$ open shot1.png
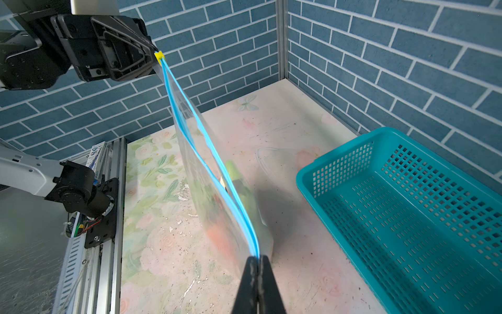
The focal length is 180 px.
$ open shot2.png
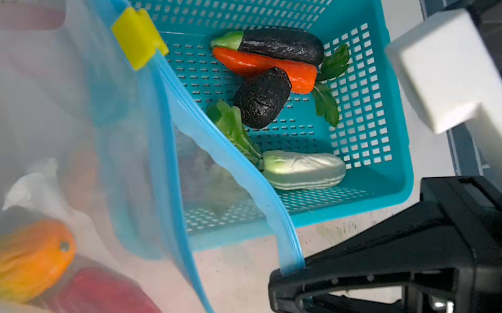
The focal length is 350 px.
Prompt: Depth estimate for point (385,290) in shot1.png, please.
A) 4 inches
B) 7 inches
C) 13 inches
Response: C)

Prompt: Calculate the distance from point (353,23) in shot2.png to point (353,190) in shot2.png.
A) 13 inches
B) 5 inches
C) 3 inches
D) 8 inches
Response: D)

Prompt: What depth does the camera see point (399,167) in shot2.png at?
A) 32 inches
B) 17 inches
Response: B)

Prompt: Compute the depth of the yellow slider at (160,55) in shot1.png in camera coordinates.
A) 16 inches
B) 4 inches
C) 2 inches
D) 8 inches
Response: D)

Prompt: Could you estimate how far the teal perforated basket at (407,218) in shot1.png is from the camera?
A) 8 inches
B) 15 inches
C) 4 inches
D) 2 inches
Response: B)

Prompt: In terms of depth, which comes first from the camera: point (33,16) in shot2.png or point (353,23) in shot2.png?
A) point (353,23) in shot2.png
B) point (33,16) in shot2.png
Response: B)

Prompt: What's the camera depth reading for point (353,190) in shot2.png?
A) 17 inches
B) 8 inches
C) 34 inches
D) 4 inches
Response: A)

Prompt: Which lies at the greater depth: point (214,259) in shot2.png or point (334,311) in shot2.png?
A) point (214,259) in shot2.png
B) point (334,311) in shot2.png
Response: A)

